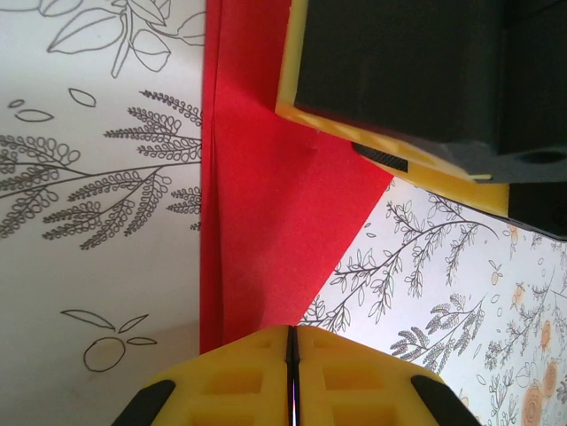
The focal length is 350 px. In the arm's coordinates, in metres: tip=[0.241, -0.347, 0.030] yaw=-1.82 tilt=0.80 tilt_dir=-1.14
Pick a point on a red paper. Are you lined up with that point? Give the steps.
Red paper: pixel (290, 194)
Where the gripper would land if it went straight down: (262, 327)
Error right in the picture ~ 0.010 m
Error up in the picture ~ 0.041 m
Picture right, in the arm's axes = (cos(yaw), sin(yaw)) = (cos(-1.82), sin(-1.82)) = (-0.247, -0.969)
Picture up, in the arm's axes = (-sin(yaw), cos(yaw)) = (0.969, -0.247)
Move = error right * picture right + error up * picture up = 0.010 * (-0.247, -0.969) + 0.041 * (0.969, -0.247) = (0.037, -0.020) m
Goal = tip + move = (0.241, -0.347) + (0.037, -0.020) = (0.278, -0.367) m
Distance to move = sqrt(0.037**2 + (-0.020)**2) = 0.042 m
Lined up (within 0.02 m)? 0.042 >= 0.02, so no
